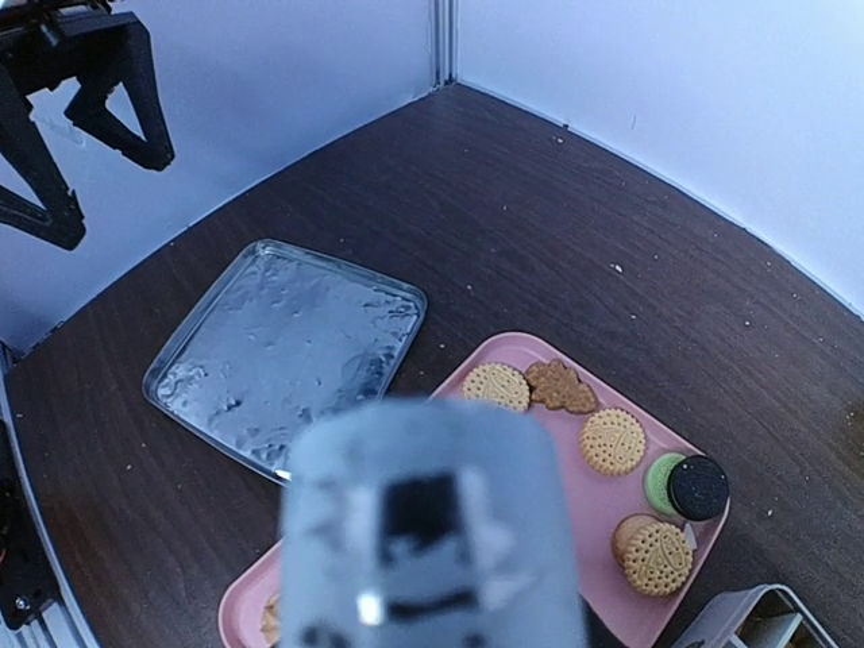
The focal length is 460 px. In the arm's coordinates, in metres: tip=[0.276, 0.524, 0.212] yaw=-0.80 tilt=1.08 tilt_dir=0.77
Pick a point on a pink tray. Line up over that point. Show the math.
Pink tray: pixel (601, 500)
Going straight down, the gripper lands at: (448, 604)
Gap right in the image ≈ 0.104 m
Gap up in the image ≈ 0.062 m
Image right, in the arm's axes = (cos(yaw), sin(yaw)) = (cos(-0.80), sin(-0.80)) = (0.697, -0.717)
Image up, in the arm's axes = (-sin(yaw), cos(yaw)) = (0.717, 0.697)
Move = gap right × image right + gap up × image up = 0.104 × (0.697, -0.717) + 0.062 × (0.717, 0.697) = (0.117, -0.031) m
Target = tip + move = (0.276, 0.524) + (0.117, -0.031) = (0.393, 0.493) m
Length of the move = √(0.117² + (-0.031)²) = 0.121 m
Already lined up (within 0.02 m)? 0.121 ≥ 0.02, so no
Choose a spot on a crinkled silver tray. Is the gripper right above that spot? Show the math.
Crinkled silver tray: pixel (301, 334)
Going straight down, the gripper lands at: (448, 604)
Gap right in the image ≈ -0.113 m
Gap up in the image ≈ 0.198 m
Image right, in the arm's axes = (cos(yaw), sin(yaw)) = (cos(-0.80), sin(-0.80)) = (0.697, -0.717)
Image up, in the arm's axes = (-sin(yaw), cos(yaw)) = (0.717, 0.697)
Move = gap right × image right + gap up × image up = -0.113 × (0.697, -0.717) + 0.198 × (0.717, 0.697) = (0.063, 0.219) m
Target = tip + move = (0.276, 0.524) + (0.063, 0.219) = (0.339, 0.743) m
Length of the move = √(0.063² + 0.219²) = 0.228 m
Lined up (within 0.02 m)? 0.228 ≥ 0.02, so no
